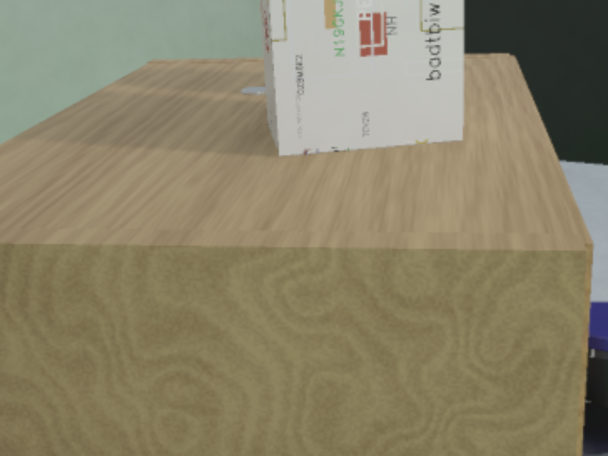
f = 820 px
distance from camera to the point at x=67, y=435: 34.6 centimetres
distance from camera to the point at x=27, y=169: 40.6 centimetres
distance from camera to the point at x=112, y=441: 34.3 centimetres
